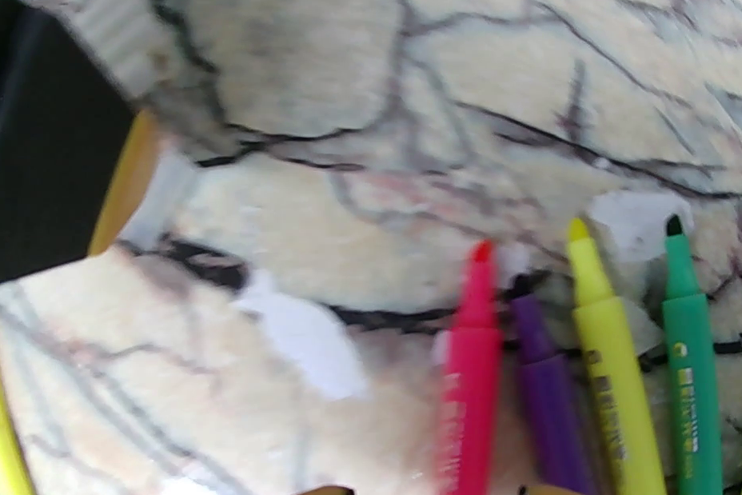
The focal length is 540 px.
<question>Which direction, right or left as seen by the camera, moves the pink pen at (468, 392) horizontally farther from the green pen at (684, 309)?
A: left B: right</question>
<answer>A</answer>
<question>If I stand where the camera is, which way do I move my hand to go from the yellow pen at (603, 326) to the pink pen at (468, 392), right or left?
A: right B: left</question>
<answer>B</answer>
